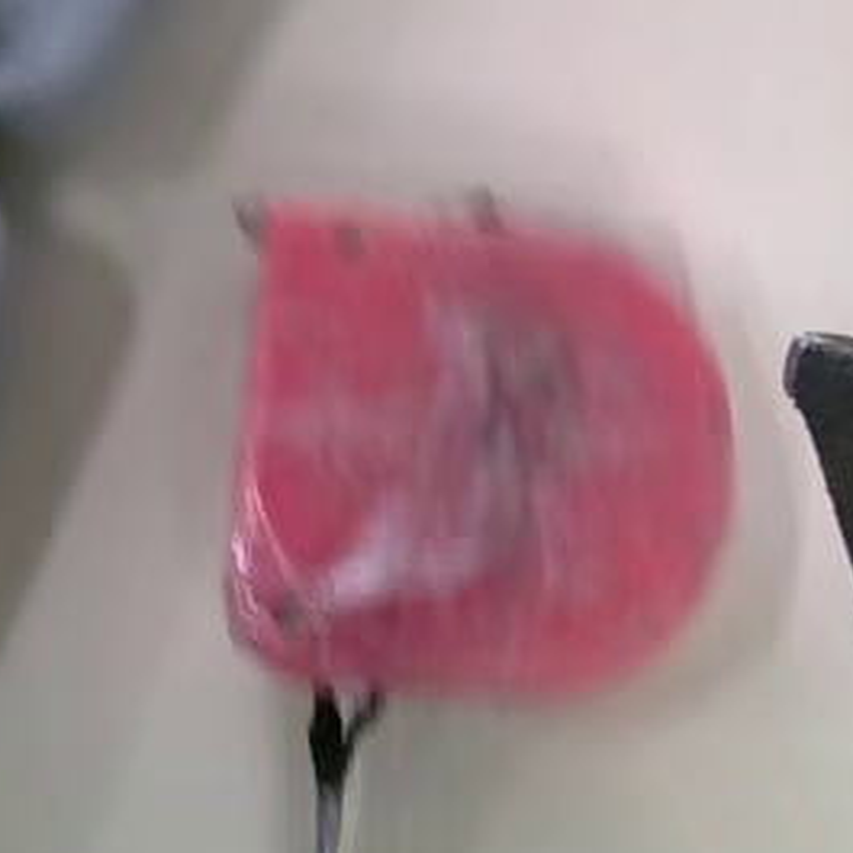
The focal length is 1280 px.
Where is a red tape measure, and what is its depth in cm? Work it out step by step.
Position in the image: (500, 455)
Edge pixels: (239, 443), (731, 465)
Span in the image = sqrt((731 - 239)**2 + (465 - 443)**2) = 492 px
True span ~ 5.8 cm
Depth = focal length * true span / span in the image = 1280 * 5.8 / 492 = 15.1 cm
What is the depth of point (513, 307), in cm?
15.3
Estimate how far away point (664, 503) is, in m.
0.14
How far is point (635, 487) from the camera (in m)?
0.14
